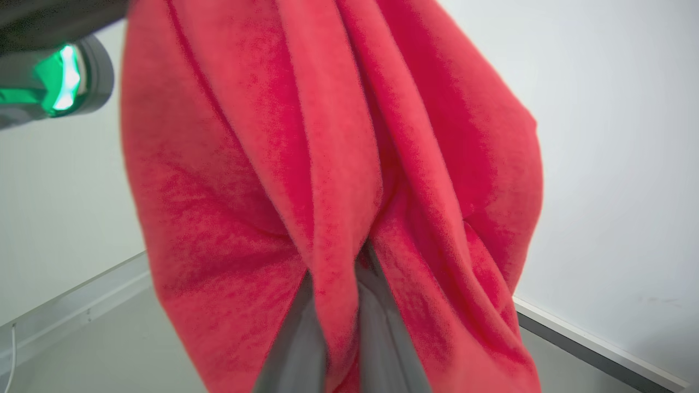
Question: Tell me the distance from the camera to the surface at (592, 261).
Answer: 0.433 meters.

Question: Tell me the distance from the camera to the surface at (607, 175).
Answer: 0.364 meters.

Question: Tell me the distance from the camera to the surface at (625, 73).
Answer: 0.306 meters.

